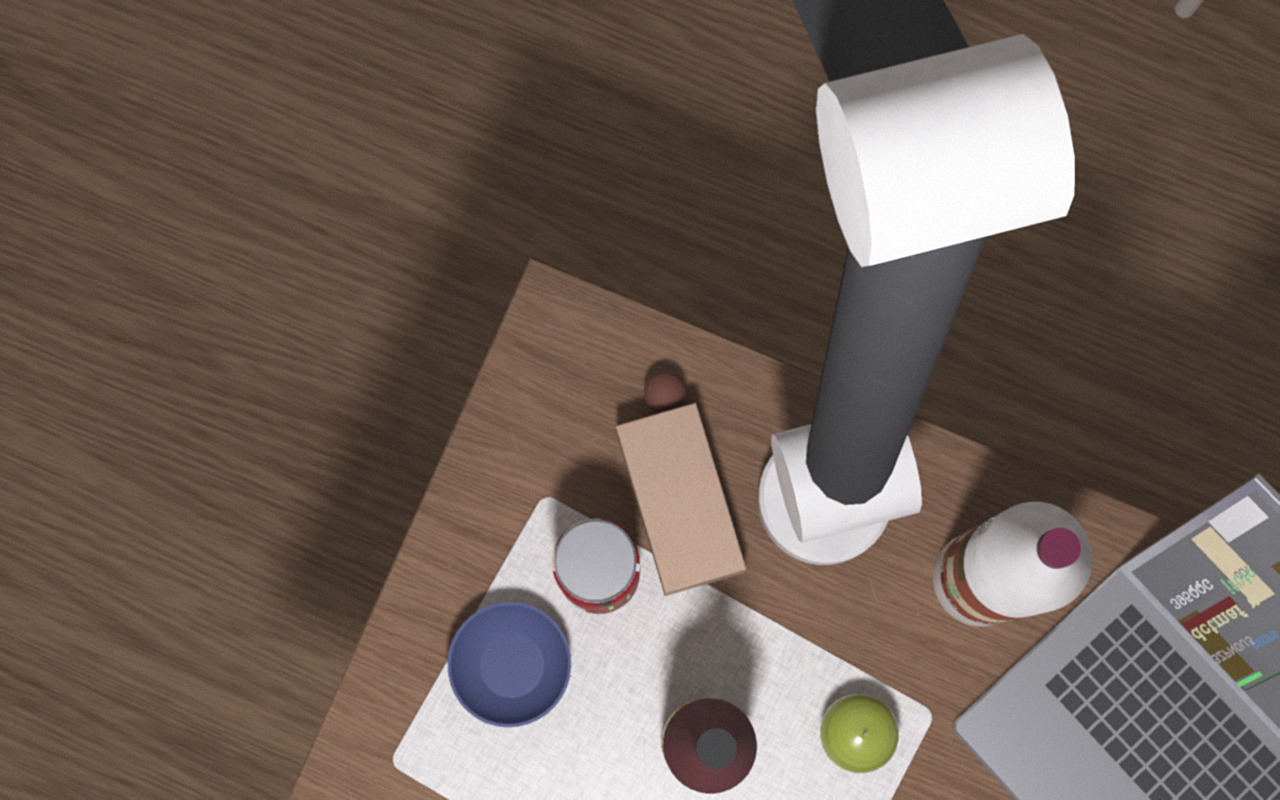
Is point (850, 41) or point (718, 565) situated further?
point (718, 565)

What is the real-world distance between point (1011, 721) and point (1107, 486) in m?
0.914

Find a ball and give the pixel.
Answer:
(664, 391)

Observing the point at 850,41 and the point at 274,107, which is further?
the point at 274,107

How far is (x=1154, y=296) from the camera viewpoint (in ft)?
8.015

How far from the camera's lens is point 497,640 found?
1.574 metres

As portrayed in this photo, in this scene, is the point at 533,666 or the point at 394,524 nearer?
the point at 533,666

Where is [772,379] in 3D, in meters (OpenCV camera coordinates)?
(0.126, -0.019, 1.624)

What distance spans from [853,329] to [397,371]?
4.828 feet

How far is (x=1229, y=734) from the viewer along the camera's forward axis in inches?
61.12

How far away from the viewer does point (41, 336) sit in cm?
243.4

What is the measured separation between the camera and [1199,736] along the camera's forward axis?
1551 millimetres

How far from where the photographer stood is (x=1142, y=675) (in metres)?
1.561

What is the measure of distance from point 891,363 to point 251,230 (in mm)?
1600

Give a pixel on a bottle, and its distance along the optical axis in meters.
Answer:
[1014, 566], 1.328 meters

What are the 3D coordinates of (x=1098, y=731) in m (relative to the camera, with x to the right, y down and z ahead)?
(0.416, 0.301, 1.552)

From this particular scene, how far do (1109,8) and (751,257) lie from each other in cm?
65.4

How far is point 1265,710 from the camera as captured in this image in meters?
1.545

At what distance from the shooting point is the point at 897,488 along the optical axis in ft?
4.534
